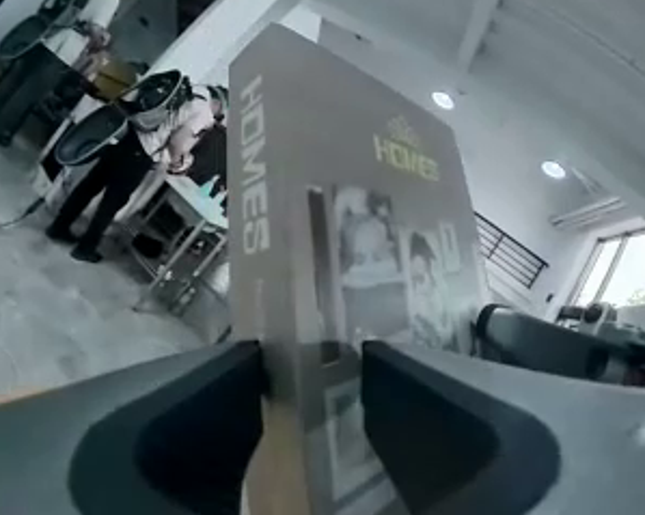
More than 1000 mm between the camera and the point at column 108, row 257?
Yes.
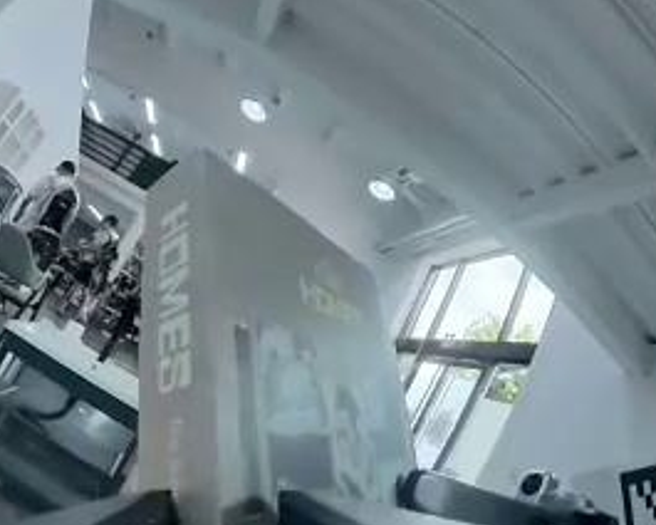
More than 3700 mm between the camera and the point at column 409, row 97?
No.
